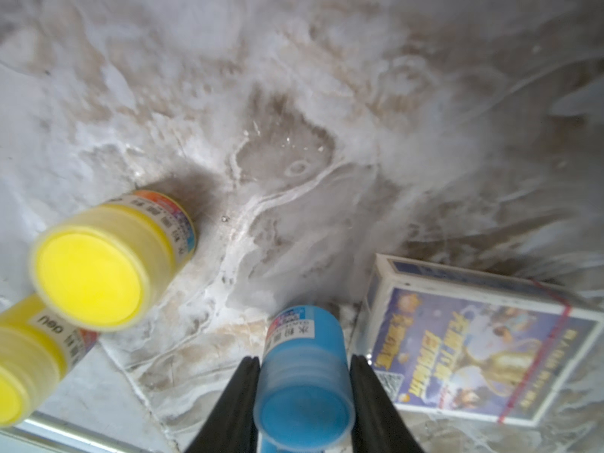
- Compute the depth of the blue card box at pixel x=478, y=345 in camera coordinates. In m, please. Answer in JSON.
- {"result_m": 0.099}
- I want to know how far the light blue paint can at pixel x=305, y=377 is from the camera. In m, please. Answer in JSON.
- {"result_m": 0.075}
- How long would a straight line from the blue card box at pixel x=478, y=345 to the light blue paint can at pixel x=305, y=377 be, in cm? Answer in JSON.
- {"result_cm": 7.2}
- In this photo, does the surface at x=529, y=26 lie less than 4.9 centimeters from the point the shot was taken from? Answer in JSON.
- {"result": false}
